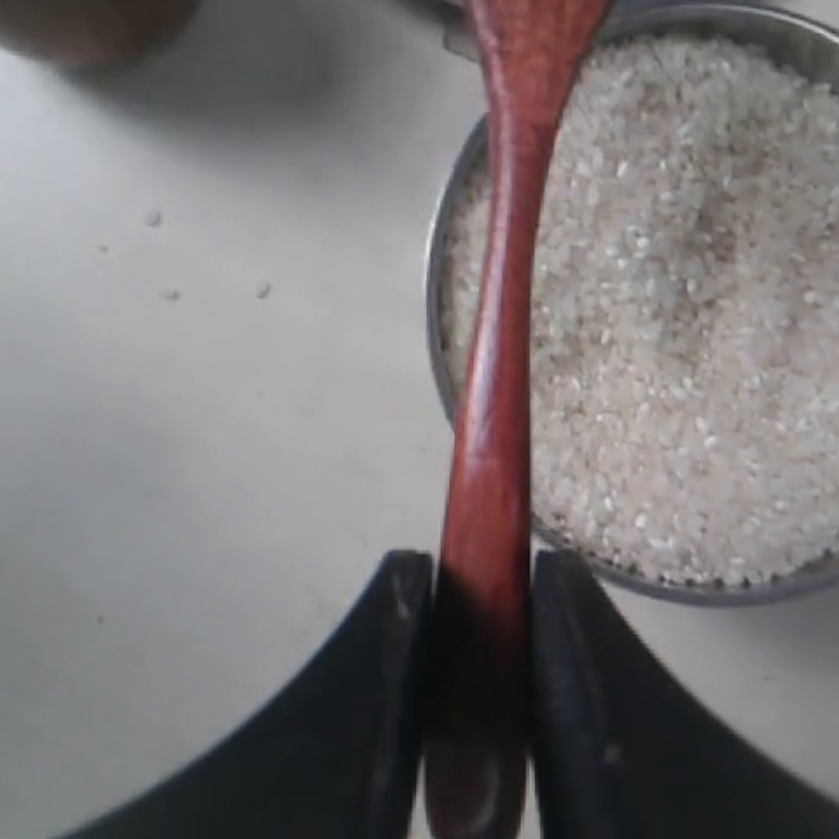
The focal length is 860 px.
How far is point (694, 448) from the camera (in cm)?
21.0
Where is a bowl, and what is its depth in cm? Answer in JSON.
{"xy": [801, 44], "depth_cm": 20.8}
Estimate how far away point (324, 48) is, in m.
0.259
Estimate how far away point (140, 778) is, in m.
0.255
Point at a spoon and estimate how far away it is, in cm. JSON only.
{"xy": [533, 42], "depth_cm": 13.2}
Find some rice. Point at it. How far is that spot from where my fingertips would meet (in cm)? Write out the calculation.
Where the fingertips would meet: at (486, 612), depth ≈ 12.0 cm
Rice: at (747, 322), depth ≈ 22.3 cm
Forward = object depth - fingertip depth = 22.3 - 12.0 = 10.3 cm
Right of the fingertips ≈ 6.7 cm
Down from the fingertips ≈ -4.8 cm
Total distance = √(forward² + right² + down²) = √(10.3² + 6.7² + (-4.8)²) = 13.2 cm
